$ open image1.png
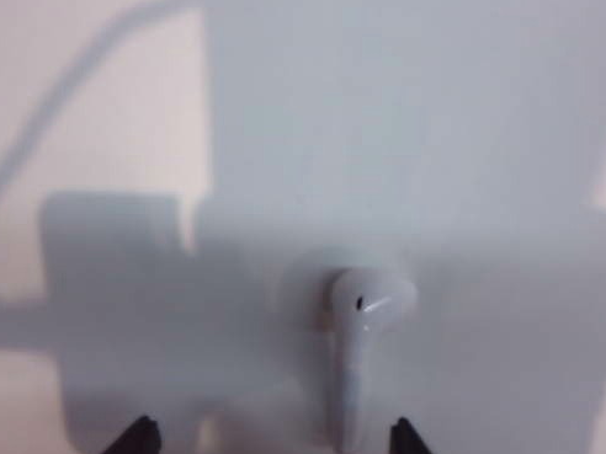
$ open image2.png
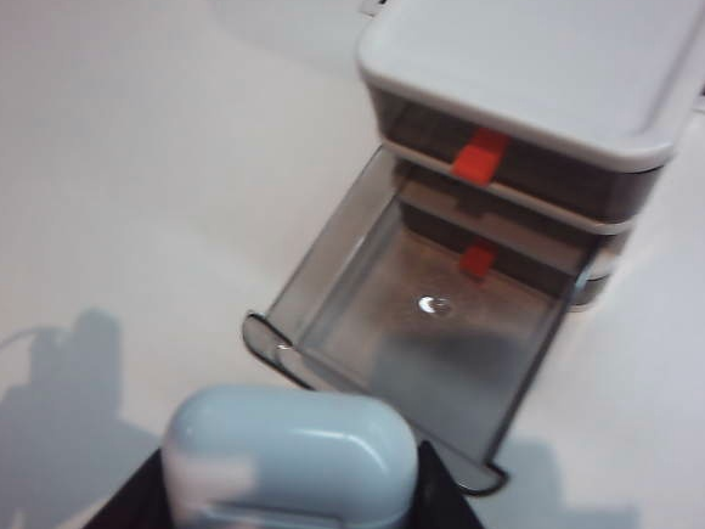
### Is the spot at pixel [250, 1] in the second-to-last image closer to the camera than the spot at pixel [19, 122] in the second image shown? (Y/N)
Y

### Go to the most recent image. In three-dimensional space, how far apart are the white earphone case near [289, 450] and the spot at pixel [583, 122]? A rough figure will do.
17 centimetres

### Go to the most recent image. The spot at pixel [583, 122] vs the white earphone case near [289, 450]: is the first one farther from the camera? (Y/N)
Y

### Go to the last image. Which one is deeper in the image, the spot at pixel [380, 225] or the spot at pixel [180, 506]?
the spot at pixel [380, 225]

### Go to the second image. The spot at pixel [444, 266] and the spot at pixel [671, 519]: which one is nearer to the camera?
the spot at pixel [671, 519]

